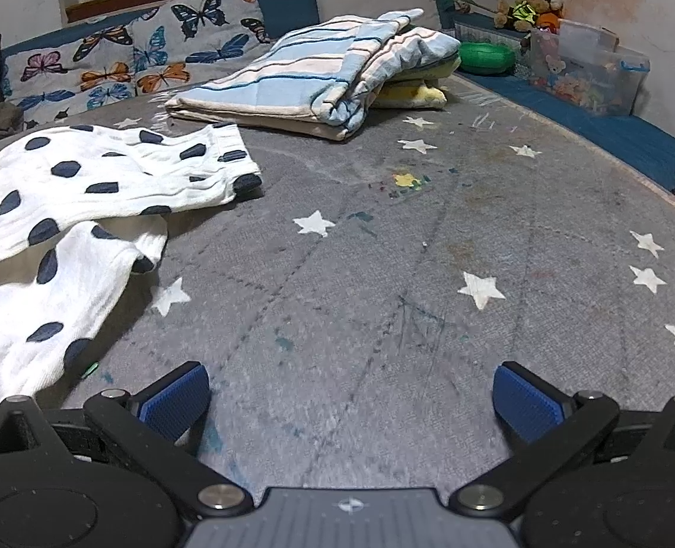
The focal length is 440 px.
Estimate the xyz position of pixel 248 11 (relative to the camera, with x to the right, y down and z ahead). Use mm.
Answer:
(-365, -1056, 1529)

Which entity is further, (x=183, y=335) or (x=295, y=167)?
(x=295, y=167)

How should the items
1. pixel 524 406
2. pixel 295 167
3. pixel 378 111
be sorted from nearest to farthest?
pixel 524 406, pixel 295 167, pixel 378 111

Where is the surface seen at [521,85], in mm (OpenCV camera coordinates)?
(692, -710, 1454)

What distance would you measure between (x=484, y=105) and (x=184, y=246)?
0.323 metres

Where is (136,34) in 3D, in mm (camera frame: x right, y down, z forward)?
(-800, -935, 1415)

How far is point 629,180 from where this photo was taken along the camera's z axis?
285 mm

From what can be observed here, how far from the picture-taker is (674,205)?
0.258 metres

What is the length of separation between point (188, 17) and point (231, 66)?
0.286 m

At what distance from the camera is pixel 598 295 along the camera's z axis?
0.191m

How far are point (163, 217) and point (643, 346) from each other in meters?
0.262

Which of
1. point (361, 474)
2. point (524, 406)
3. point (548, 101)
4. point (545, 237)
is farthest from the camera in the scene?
point (548, 101)

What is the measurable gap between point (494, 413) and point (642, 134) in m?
1.482

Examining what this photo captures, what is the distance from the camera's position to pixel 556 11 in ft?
4.656

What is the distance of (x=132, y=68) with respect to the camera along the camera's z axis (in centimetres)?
145.4

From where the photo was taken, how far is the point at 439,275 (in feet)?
0.673

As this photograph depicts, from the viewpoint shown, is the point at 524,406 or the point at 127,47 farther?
the point at 127,47

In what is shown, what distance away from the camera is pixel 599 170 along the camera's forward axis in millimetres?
297

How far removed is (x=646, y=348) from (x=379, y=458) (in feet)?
0.431

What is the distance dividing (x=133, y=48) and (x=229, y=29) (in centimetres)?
39.2

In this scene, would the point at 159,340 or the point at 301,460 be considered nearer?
the point at 301,460

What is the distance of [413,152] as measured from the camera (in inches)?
12.23

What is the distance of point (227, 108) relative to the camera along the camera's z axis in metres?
0.346
